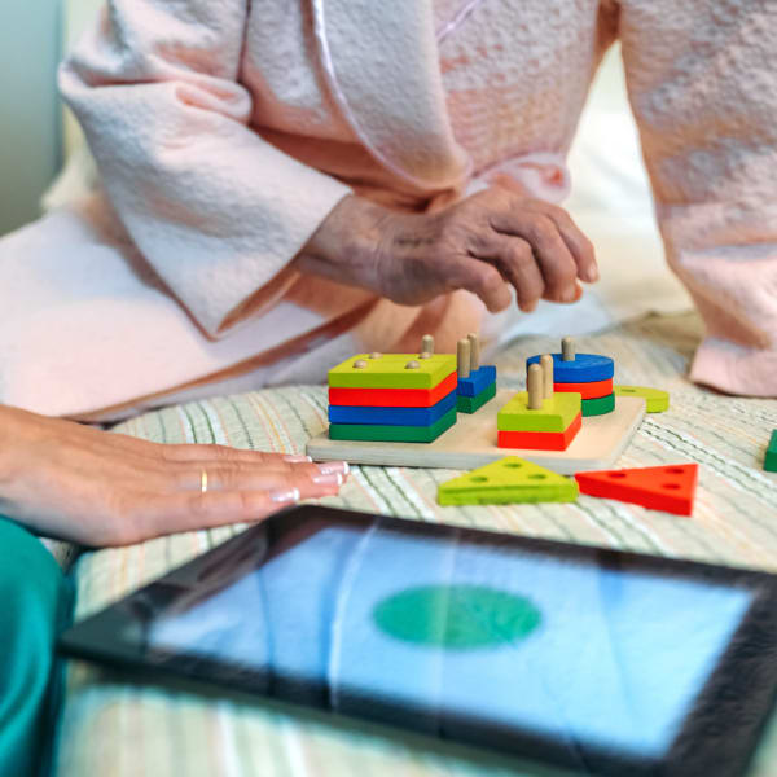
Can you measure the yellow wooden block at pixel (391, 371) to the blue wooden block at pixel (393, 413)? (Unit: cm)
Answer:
2.1
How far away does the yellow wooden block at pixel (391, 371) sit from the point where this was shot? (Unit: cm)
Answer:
64.3
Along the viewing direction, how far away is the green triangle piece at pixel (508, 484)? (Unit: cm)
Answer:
58.8
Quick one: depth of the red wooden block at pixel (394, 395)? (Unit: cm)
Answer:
64.5
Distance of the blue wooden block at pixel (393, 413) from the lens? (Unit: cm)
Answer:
64.9
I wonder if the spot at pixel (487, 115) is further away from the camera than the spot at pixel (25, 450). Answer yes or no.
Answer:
Yes
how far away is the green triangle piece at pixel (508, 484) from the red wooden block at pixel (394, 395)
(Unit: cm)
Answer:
8.2
